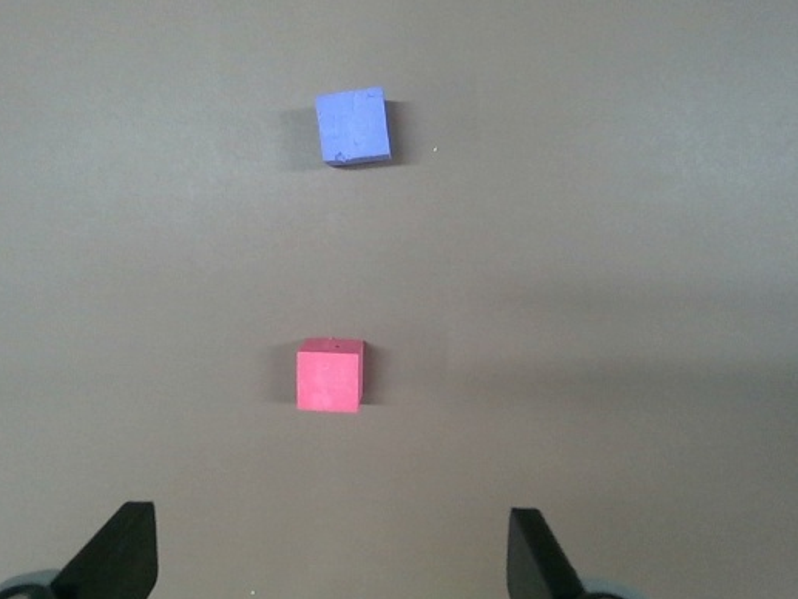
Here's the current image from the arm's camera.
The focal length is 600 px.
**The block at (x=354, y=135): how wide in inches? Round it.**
Approx. 2 inches.

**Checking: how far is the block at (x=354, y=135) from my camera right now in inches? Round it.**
Approx. 21 inches.

